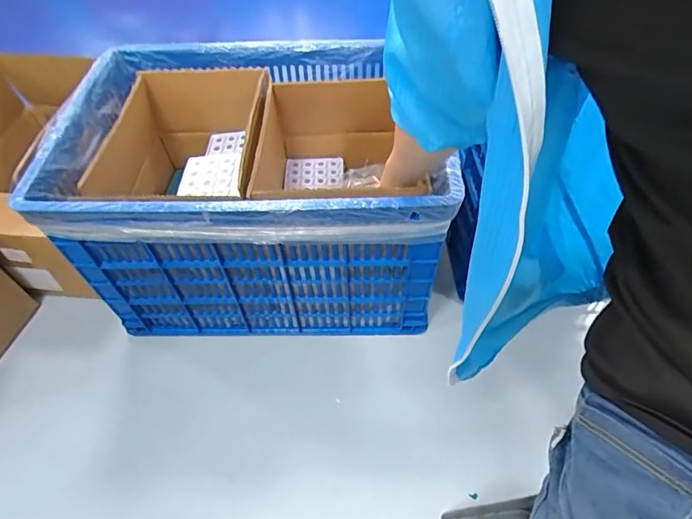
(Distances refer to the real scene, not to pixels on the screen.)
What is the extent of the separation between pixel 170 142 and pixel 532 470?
1085 millimetres

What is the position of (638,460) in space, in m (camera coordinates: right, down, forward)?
(0.154, 0.106, 0.234)

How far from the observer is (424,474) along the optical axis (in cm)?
95.2

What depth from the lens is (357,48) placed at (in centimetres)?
95.1

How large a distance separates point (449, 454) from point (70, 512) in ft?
2.376

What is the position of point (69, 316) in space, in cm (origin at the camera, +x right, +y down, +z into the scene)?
(-68.3, 14.1, 112.2)

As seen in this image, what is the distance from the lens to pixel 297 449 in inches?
38.62

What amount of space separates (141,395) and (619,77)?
0.959 meters

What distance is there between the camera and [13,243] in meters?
0.931

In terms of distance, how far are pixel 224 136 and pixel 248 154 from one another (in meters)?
0.309

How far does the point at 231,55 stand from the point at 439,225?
1.960 feet

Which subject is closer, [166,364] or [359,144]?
[166,364]

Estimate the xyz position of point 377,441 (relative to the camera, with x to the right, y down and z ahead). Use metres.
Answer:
(0.072, 0.409, 1.002)

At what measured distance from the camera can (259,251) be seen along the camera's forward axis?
0.794m

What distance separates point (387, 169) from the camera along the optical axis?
68.0 cm

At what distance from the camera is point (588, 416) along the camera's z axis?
10.73 inches

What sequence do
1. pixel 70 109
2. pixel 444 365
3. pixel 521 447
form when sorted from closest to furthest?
1. pixel 70 109
2. pixel 521 447
3. pixel 444 365

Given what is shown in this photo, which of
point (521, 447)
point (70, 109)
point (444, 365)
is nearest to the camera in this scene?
point (70, 109)

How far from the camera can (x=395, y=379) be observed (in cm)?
106.0

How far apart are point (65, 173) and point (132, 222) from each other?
0.210 m

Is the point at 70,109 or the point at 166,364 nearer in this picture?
the point at 70,109

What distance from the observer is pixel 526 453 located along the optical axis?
3.112 ft

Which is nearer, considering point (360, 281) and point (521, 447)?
point (360, 281)
